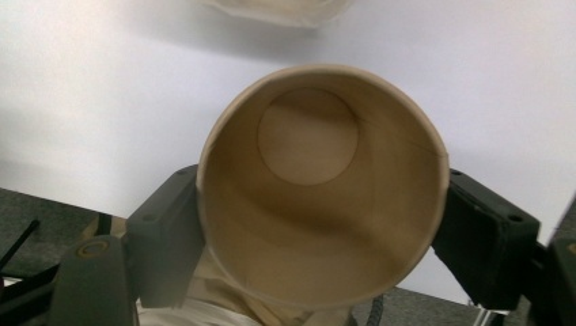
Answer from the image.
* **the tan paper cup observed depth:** 15.6 centimetres
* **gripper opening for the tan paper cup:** 6.2 centimetres
